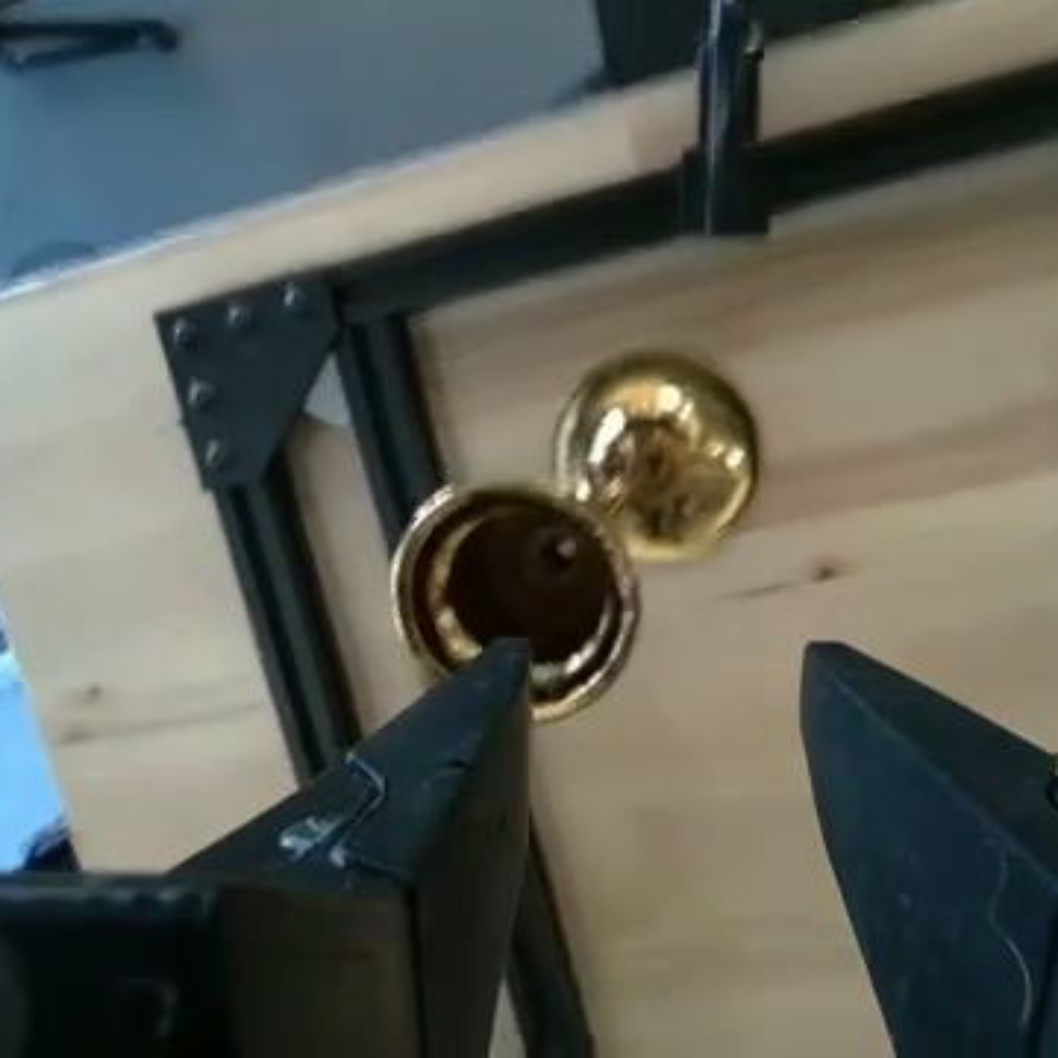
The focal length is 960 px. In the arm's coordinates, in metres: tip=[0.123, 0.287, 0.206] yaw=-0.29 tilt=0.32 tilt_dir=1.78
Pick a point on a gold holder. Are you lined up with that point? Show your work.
Gold holder: pixel (656, 509)
Where the gripper would land: (716, 553)
Error right in the picture ≈ -0.019 m
Error up in the picture ≈ 0.015 m
Picture right, in the arm's axes = (cos(yaw), sin(yaw)) = (cos(-0.29), sin(-0.29)) = (0.958, -0.286)
Picture up, in the arm's axes = (-sin(yaw), cos(yaw)) = (0.286, 0.958)
Move = error right × picture right + error up × picture up = -0.019 × (0.958, -0.286) + 0.015 × (0.286, 0.958) = (-0.014, 0.020) m
Target = tip + move = (0.123, 0.287) + (-0.014, 0.020) = (0.109, 0.307) m
Length of the move = √((-0.014)² + 0.020²) = 0.024 m
Lined up (within 0.02 m)? 0.024 ≥ 0.02, so no
